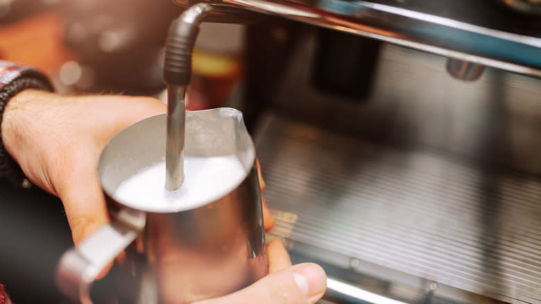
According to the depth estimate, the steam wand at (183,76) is 0.310m from the camera.
